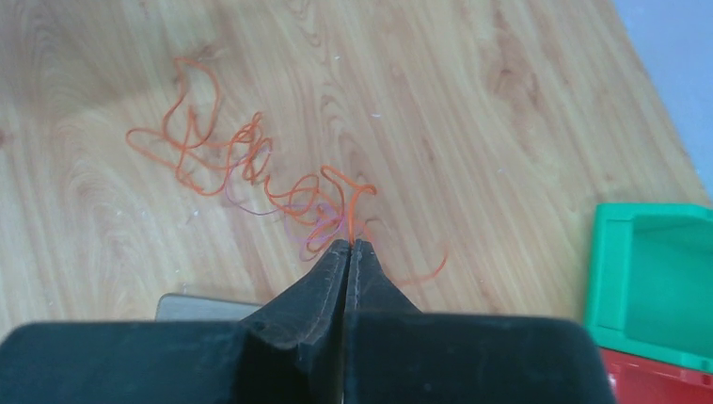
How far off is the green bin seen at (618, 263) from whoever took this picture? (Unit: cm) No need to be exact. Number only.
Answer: 33
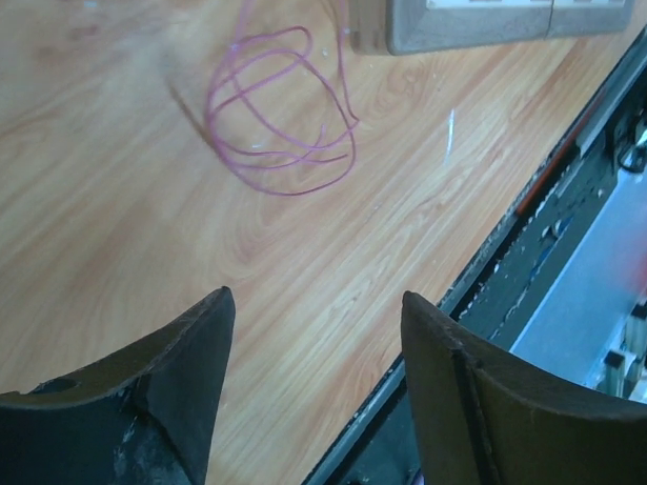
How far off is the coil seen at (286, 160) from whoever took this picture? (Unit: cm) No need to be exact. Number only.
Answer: 21
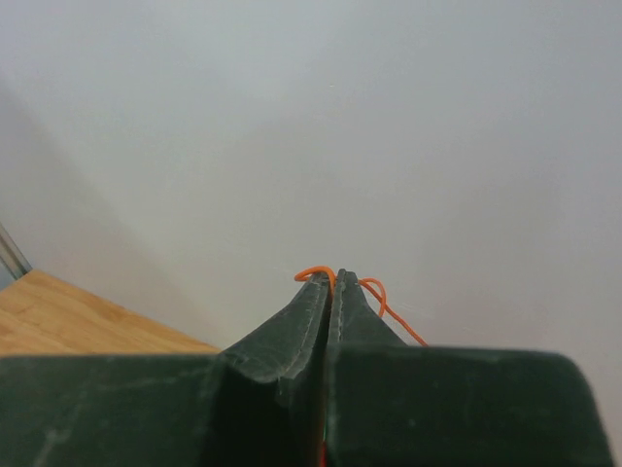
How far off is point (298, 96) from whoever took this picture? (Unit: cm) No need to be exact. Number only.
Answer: 34
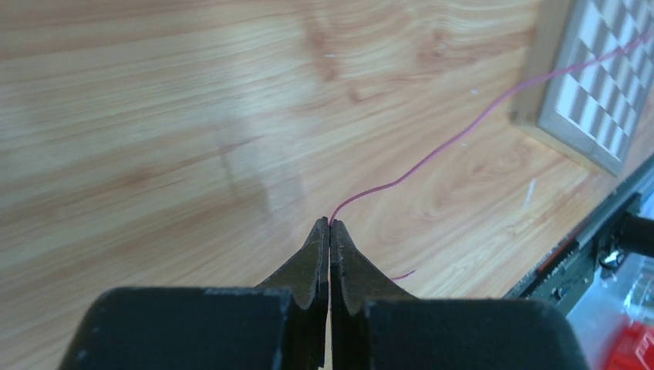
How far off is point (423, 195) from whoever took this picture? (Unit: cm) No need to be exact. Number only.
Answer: 24
